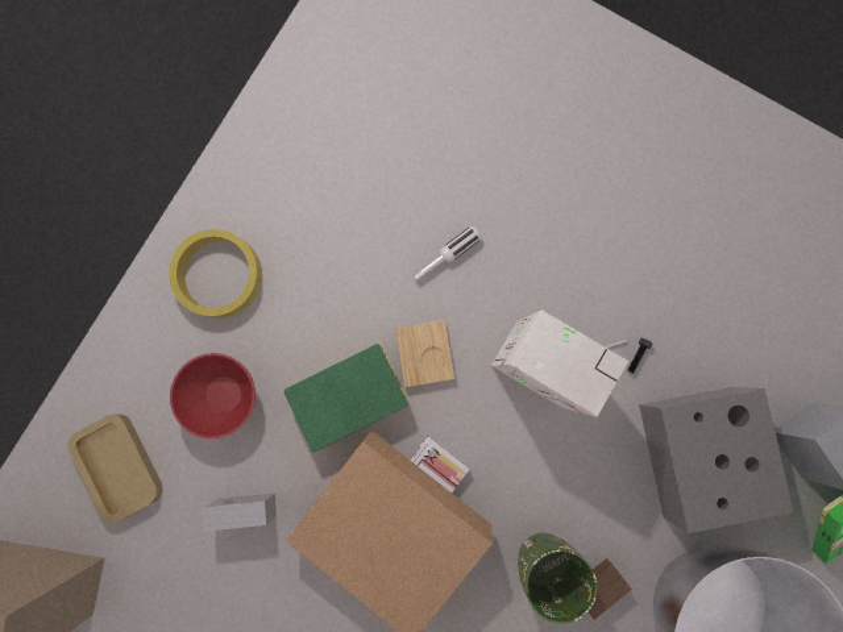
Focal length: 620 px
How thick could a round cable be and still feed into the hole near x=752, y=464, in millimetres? 14
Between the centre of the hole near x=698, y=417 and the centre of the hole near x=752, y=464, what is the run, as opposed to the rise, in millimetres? 67
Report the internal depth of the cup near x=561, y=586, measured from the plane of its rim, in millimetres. 77
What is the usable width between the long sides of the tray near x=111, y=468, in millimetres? 46
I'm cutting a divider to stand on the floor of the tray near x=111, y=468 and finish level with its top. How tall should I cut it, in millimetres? 8
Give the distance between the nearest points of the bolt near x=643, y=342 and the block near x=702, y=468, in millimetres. 34
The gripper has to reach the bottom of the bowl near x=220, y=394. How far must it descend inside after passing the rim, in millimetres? 35
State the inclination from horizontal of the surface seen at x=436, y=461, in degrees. 0
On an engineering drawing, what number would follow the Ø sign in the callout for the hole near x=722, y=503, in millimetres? 11
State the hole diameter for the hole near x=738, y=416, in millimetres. 21
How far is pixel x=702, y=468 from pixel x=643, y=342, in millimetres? 136
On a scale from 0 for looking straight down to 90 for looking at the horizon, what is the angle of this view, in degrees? 5
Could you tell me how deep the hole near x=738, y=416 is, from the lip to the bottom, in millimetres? 25
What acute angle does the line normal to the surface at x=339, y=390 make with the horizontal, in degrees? 90
